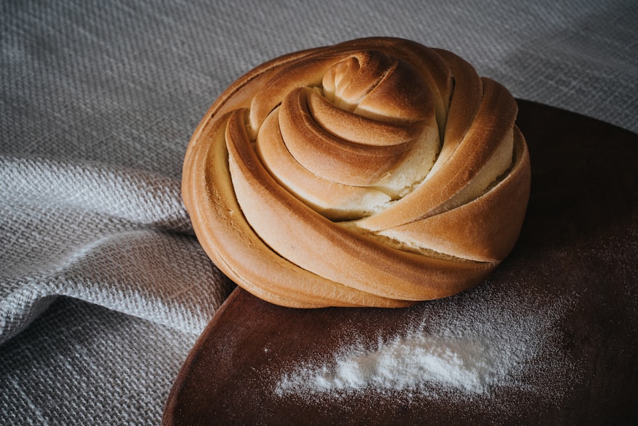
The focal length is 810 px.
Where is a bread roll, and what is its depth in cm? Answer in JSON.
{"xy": [358, 175], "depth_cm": 33.6}
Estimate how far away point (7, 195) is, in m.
0.434
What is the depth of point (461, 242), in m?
0.345
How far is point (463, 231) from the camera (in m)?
0.343
